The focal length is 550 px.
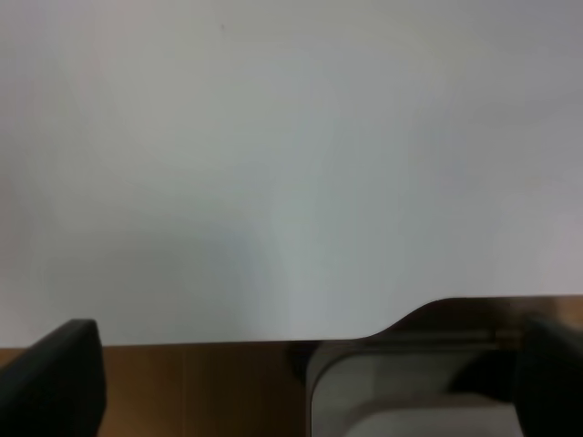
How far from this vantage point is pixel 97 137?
330 millimetres

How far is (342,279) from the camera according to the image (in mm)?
343

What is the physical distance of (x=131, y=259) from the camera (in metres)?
0.335

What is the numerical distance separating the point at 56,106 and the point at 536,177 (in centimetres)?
29.4

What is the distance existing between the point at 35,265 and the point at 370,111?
222mm

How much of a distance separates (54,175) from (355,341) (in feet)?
0.696

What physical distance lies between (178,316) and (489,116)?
228 mm

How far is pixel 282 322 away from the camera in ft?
1.120

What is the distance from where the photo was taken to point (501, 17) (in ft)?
1.119

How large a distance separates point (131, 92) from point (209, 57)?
0.166 ft

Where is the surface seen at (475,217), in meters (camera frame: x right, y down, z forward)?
(0.111, -0.003, 0.346)

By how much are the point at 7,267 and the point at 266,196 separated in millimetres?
160

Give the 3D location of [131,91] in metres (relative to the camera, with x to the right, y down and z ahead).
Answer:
(-0.098, -0.077, 0.329)

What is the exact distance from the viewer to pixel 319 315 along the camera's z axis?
343 mm

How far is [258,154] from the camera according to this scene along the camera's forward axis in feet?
1.104

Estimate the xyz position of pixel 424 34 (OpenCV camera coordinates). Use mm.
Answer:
(77, -114, 338)

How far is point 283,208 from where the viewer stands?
1.111ft

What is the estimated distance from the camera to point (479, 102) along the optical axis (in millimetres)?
344
